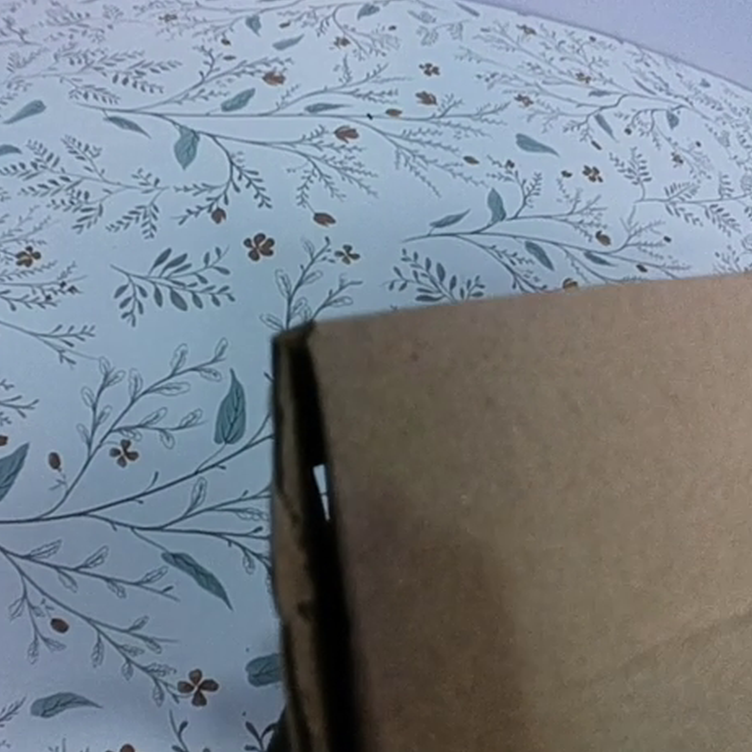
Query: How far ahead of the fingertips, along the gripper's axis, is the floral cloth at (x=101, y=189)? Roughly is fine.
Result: The floral cloth at (x=101, y=189) is 9 in ahead.
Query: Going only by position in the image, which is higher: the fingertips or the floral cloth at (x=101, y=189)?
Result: In the image, the floral cloth at (x=101, y=189) appears higher than the fingertips.
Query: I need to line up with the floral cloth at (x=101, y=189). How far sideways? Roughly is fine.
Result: Something like 6 in left.
